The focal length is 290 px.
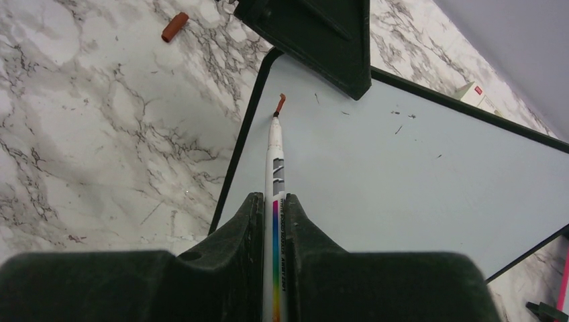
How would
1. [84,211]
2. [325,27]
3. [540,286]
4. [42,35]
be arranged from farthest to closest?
1. [540,286]
2. [42,35]
3. [84,211]
4. [325,27]

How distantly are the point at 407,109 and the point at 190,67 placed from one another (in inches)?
10.20

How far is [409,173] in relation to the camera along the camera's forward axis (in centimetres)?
21.9

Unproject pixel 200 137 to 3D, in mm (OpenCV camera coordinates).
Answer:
(-96, -29, 326)

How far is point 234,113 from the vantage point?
0.35 metres

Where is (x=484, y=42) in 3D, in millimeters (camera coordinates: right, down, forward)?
(356, -218, 516)

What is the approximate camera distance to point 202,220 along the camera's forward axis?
1.001ft

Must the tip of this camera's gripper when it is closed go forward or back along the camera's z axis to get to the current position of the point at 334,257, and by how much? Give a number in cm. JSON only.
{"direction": "back", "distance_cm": 11.5}

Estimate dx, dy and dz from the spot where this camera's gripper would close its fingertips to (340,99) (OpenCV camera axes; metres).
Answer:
(0.040, -0.059, 0.034)

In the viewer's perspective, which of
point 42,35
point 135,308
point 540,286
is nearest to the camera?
point 135,308

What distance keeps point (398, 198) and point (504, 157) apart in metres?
0.08

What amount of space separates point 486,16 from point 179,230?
0.58 metres

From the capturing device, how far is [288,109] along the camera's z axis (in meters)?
0.19

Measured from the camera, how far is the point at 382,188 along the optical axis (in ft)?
0.75

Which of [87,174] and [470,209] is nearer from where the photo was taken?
[470,209]

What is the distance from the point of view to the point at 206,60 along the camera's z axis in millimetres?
351

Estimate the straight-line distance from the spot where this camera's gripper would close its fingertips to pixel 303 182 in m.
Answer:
0.08

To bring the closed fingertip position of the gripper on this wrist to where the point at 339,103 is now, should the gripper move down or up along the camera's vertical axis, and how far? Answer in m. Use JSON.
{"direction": "up", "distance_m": 0.057}

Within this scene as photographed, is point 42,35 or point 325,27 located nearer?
point 325,27

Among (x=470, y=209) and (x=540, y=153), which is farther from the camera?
(x=470, y=209)

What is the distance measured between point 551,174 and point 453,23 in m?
0.41

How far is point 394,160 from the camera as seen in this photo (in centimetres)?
21.2

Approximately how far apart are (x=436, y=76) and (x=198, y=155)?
395 millimetres

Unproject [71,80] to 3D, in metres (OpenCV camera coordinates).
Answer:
(-0.223, -0.087, 0.299)

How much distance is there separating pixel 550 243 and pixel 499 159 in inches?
14.87

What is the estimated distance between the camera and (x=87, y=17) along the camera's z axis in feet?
1.05

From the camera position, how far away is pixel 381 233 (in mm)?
263
